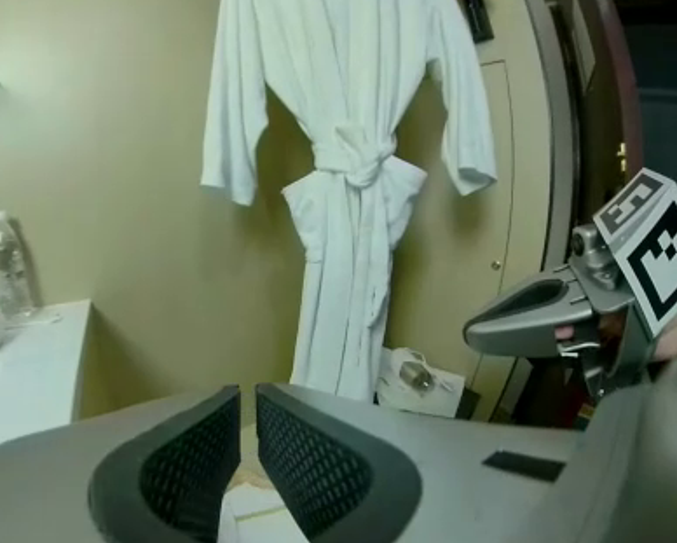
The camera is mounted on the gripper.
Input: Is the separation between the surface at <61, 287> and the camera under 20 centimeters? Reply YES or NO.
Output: NO
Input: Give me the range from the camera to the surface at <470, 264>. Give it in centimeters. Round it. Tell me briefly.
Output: 79 centimeters from the camera.
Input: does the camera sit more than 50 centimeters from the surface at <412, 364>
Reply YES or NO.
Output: YES
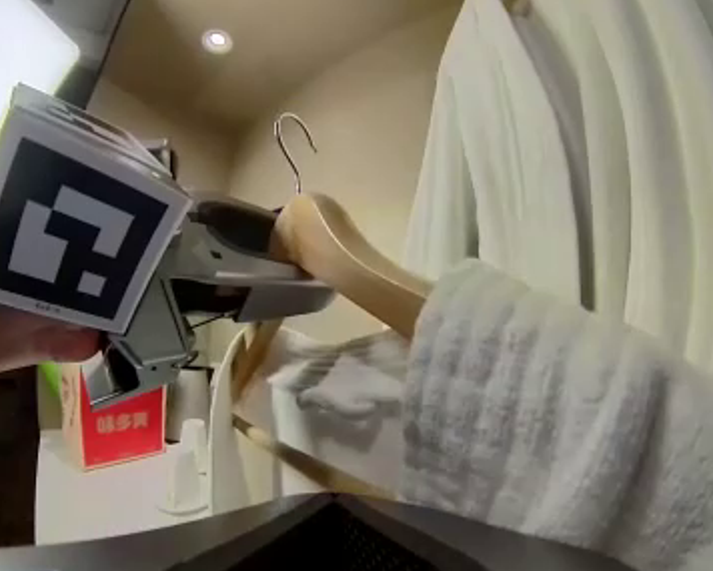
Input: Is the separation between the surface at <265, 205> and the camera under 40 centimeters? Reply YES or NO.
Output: NO
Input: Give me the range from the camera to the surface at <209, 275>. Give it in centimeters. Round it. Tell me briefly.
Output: 13 centimeters from the camera.
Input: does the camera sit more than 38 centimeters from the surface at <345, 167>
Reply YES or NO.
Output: YES
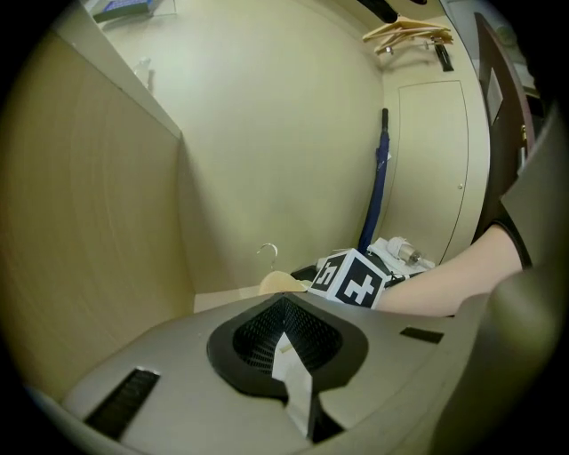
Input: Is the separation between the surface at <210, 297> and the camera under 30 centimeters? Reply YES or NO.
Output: NO
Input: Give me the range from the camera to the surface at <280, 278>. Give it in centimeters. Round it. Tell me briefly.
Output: 29 centimeters from the camera.
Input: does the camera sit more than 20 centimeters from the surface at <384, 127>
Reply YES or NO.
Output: YES
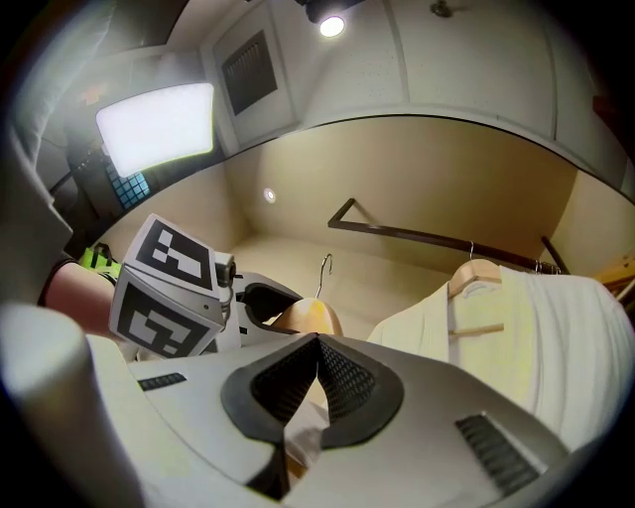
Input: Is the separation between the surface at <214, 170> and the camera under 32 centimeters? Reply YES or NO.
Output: NO
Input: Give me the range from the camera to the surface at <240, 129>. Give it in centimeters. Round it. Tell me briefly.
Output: 73 centimeters from the camera.
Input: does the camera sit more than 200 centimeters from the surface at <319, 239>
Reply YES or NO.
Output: NO
